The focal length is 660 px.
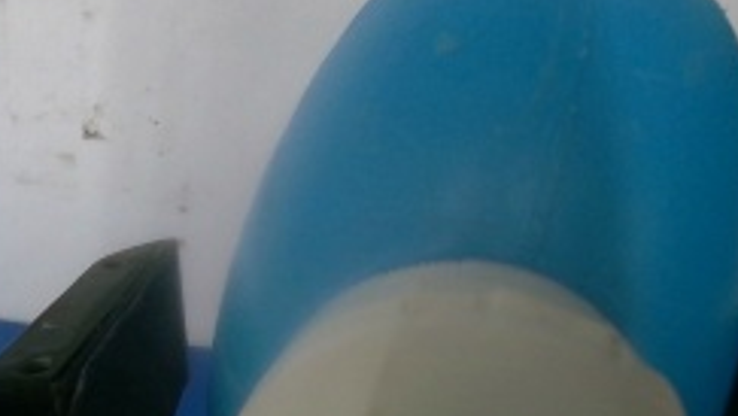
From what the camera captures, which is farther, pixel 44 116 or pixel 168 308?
pixel 44 116

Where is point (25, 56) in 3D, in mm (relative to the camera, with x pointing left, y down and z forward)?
(119, -53, 227)

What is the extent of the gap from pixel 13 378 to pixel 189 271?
168mm

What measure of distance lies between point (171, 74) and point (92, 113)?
1.24 inches

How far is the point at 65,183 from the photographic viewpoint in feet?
0.760

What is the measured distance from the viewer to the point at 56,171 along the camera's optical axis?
23.1cm

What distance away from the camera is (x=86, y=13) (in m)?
0.224

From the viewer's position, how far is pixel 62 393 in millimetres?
69

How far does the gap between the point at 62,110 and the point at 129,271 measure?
159 millimetres

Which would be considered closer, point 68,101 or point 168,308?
point 168,308

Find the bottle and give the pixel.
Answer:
[529,162]

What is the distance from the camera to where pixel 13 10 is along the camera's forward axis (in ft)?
0.738

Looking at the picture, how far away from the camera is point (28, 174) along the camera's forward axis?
232 mm

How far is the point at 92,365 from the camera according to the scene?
0.074m

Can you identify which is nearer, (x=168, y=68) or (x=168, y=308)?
(x=168, y=308)

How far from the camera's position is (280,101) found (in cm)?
22.6

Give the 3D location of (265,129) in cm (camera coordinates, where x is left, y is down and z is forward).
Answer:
(3.6, -2.7, 22.7)
